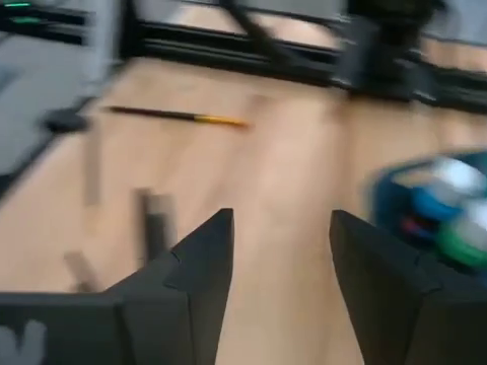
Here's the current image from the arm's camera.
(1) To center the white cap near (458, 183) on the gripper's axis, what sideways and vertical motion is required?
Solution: Right: 12.7 centimetres, then down: 2.1 centimetres.
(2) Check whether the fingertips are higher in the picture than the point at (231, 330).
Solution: Yes.
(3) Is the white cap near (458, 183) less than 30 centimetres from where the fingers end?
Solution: Yes.
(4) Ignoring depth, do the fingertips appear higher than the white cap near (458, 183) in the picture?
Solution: No.
